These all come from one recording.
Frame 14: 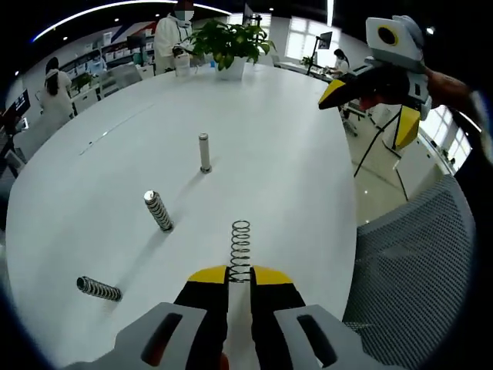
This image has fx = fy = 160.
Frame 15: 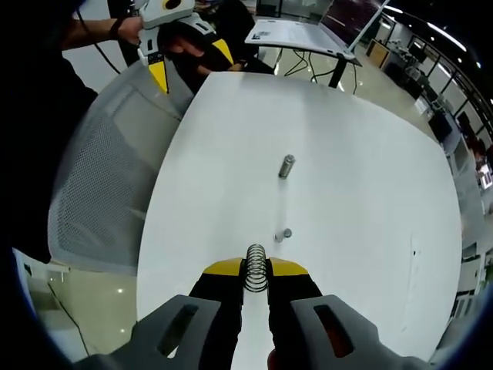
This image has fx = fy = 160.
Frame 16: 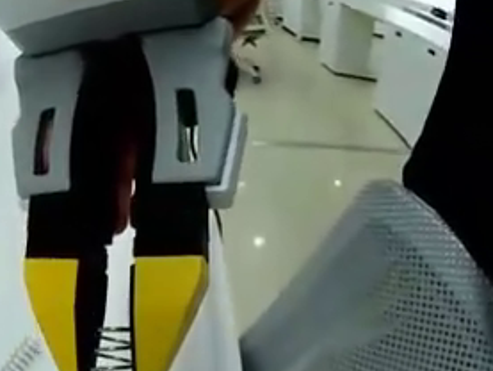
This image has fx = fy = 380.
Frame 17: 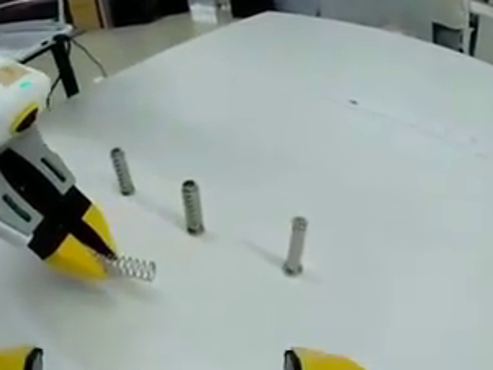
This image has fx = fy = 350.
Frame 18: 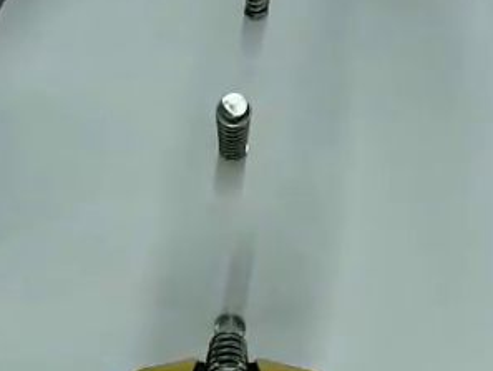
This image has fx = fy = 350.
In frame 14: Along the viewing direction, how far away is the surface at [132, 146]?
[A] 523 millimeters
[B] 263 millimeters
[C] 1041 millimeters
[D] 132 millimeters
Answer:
[B] 263 millimeters
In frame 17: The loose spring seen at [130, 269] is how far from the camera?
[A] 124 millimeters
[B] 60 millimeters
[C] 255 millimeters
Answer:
[C] 255 millimeters
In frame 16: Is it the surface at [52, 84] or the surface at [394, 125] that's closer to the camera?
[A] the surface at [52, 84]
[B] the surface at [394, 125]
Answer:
[A] the surface at [52, 84]
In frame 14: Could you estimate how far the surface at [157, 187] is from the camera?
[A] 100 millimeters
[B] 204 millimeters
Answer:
[B] 204 millimeters
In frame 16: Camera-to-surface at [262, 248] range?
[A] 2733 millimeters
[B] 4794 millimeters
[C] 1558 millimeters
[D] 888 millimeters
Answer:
[C] 1558 millimeters
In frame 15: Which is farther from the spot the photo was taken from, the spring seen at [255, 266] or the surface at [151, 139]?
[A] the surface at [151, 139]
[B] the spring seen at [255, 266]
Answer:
[A] the surface at [151, 139]
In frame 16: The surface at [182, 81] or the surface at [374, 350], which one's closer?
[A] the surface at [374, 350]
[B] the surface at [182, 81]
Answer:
[B] the surface at [182, 81]
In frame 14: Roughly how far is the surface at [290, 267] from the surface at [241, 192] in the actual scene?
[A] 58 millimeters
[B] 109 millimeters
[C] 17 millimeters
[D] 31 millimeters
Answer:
[B] 109 millimeters
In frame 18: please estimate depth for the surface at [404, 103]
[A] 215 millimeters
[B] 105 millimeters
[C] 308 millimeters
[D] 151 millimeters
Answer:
[A] 215 millimeters
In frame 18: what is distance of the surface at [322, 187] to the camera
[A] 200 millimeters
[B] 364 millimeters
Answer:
[A] 200 millimeters
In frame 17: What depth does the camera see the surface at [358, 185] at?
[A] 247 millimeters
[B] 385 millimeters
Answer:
[B] 385 millimeters
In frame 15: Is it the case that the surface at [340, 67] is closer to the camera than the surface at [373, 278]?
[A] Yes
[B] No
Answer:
[B] No
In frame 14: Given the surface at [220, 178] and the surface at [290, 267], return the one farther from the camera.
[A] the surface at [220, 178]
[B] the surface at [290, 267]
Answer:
[A] the surface at [220, 178]
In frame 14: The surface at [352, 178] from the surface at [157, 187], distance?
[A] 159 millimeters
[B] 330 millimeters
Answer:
[B] 330 millimeters
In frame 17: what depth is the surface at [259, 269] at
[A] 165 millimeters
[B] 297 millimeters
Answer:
[B] 297 millimeters
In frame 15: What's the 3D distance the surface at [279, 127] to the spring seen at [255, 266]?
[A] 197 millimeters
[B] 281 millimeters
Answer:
[B] 281 millimeters
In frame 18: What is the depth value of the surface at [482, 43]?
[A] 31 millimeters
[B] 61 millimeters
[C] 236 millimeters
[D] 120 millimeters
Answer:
[C] 236 millimeters
